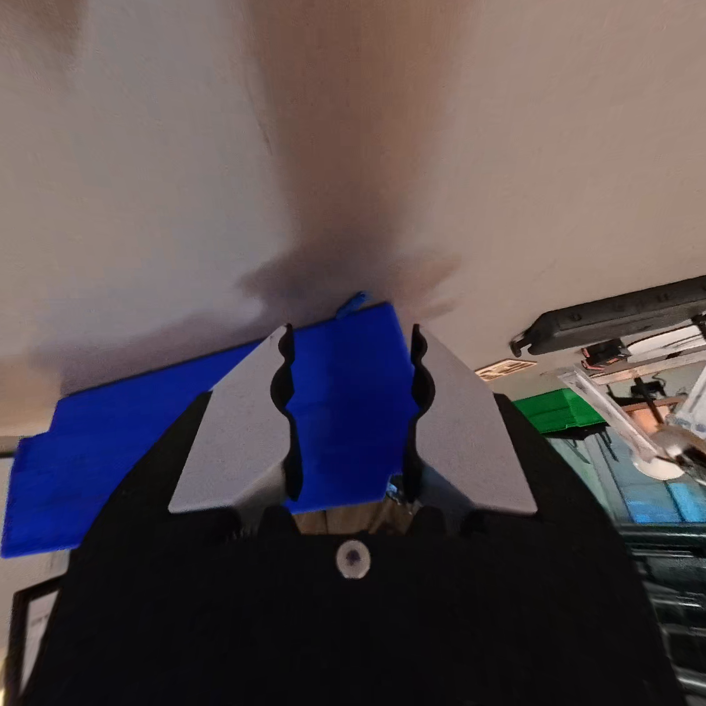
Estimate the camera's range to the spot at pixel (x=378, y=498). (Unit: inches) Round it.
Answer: 5
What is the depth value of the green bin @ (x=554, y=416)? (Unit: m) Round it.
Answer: 0.82
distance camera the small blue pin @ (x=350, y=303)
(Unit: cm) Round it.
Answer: 17
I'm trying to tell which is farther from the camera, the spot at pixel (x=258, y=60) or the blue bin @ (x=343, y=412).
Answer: blue bin @ (x=343, y=412)
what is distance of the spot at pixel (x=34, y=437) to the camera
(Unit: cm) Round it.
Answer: 22
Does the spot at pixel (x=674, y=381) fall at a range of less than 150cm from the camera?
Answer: No
